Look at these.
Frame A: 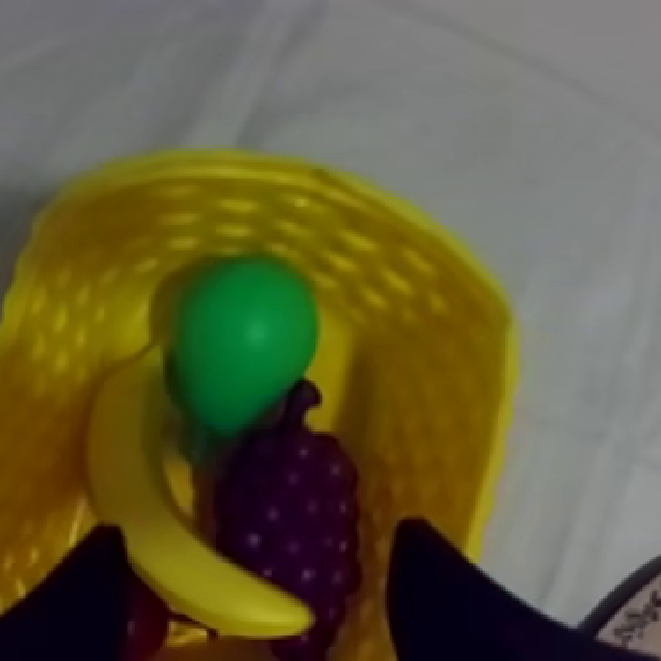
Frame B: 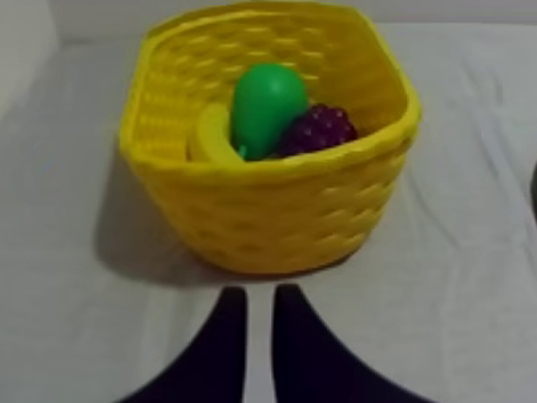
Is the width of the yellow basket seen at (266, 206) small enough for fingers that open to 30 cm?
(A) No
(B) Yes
B
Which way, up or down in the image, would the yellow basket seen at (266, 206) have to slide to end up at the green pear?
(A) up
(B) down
A
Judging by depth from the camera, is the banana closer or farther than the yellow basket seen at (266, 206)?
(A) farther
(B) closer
A
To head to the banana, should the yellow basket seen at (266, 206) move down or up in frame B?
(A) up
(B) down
A
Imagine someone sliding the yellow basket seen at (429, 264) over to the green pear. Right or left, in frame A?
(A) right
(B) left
B
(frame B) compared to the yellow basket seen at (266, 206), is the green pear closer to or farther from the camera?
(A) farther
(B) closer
A
